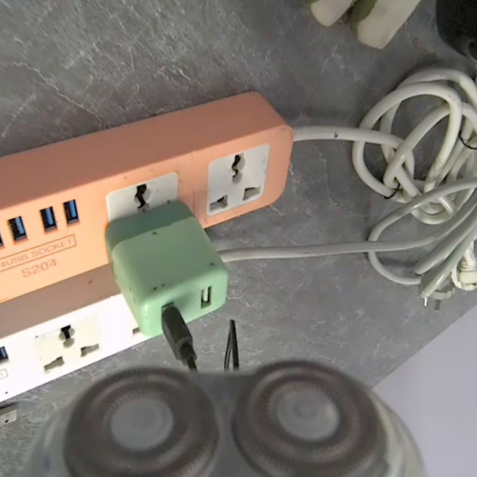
Q: Distance from the green adapter @ column 165, row 262 to the peach power strip @ column 33, row 206? [m]
A: My estimate is 0.056 m.
Q: Could you tell me the width of the green adapter? [m]
A: I'd say 0.042 m.
Q: The green adapter is how far from the camera? [m]
A: About 0.204 m from the camera.
Q: How far away from the viewer does the peach power strip sit? [m]
A: It's roughly 0.195 m from the lens.
